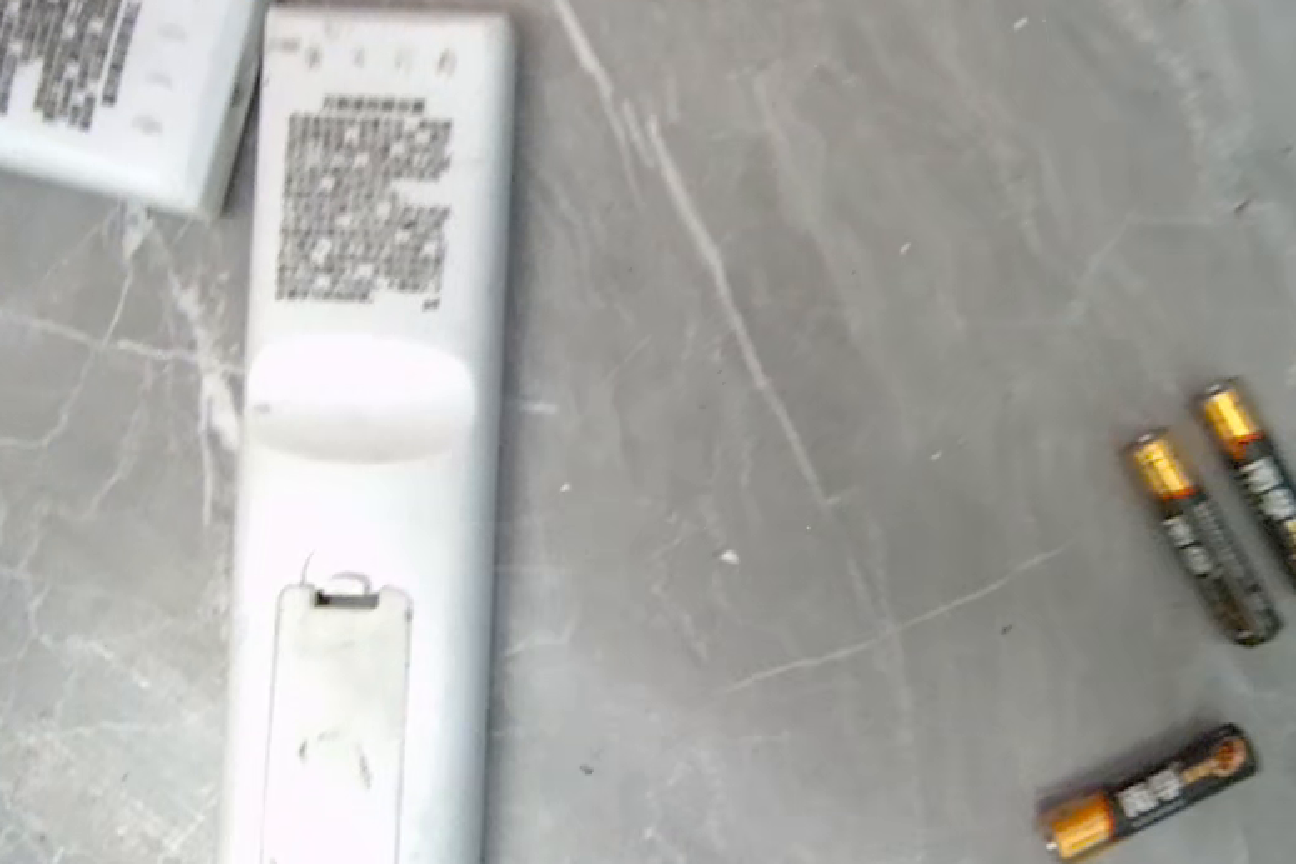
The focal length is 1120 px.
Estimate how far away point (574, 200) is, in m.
0.237
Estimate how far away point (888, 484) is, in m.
0.232
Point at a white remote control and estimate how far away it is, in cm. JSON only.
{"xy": [386, 90], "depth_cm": 22.0}
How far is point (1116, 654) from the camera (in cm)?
22.9
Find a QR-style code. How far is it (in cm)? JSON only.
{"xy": [42, 7], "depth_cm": 21.8}
